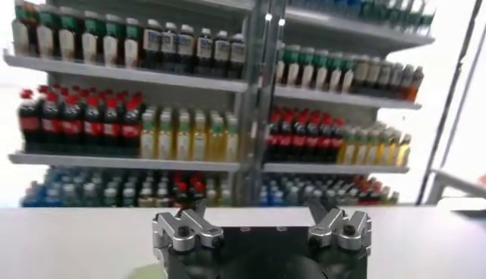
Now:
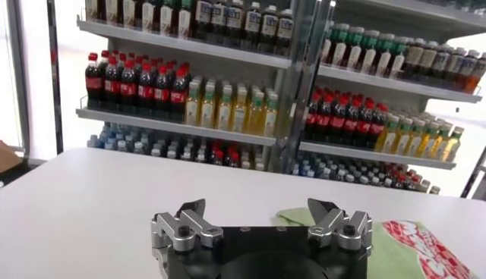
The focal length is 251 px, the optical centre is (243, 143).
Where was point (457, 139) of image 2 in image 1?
[407, 144]
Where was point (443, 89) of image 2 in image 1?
[389, 100]
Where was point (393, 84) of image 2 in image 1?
[346, 99]
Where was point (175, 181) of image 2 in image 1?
[126, 237]
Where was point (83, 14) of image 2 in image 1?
[12, 48]
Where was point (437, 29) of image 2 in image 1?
[377, 46]
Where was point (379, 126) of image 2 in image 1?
[338, 140]
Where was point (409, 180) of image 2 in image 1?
[371, 188]
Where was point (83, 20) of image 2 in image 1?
[12, 54]
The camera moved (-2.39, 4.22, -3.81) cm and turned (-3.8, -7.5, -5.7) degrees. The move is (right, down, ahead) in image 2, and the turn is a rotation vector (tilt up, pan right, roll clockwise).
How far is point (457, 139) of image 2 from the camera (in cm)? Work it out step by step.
Same point in image 1: (407, 144)
Lens distortion: small
Corrected for the turn = (407, 144) rotated by (3.8, 7.5, 5.7) degrees = (458, 146)
Parallax in y = 146 - 139 = 7 px, too small to triangulate
Depth by eye: about 127.6 cm
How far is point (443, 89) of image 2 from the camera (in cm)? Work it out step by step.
Same point in image 1: (389, 100)
Lens distortion: small
Corrected for the turn = (389, 100) rotated by (3.8, 7.5, 5.7) degrees = (444, 96)
Parallax in y = 96 - 89 = 7 px, too small to triangulate
Depth by eye: about 117.8 cm
